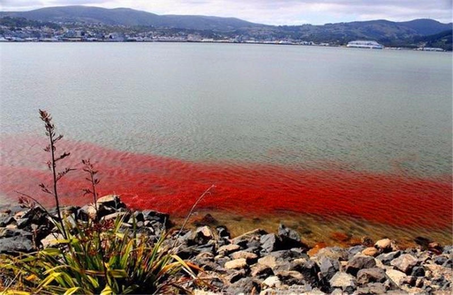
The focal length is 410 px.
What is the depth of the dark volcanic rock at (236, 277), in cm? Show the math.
Edge pixels: (227, 280), (245, 270)
True span: about 38.8 cm
Span in pixels = sqrt((245 - 227)^2 + (280 - 270)^2) = 21 px
Distance from the camera = focal length * true span / span in pixels = 410 * 38.8 / 21 = 757.5 cm
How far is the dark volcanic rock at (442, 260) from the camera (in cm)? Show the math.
Edge pixels: (433, 258), (448, 258)
True span: about 38.0 cm
Span in pixels = 448 - 433 = 15 px
Distance from the camera = focal length * true span / span in pixels = 410 * 38.0 / 15 = 1038.7 cm
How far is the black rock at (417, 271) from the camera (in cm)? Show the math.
Edge pixels: (411, 272), (425, 272)
True span: about 30.8 cm
Span in pixels = 425 - 411 = 14 px
Distance from the camera = focal length * true span / span in pixels = 410 * 30.8 / 14 = 902.0 cm
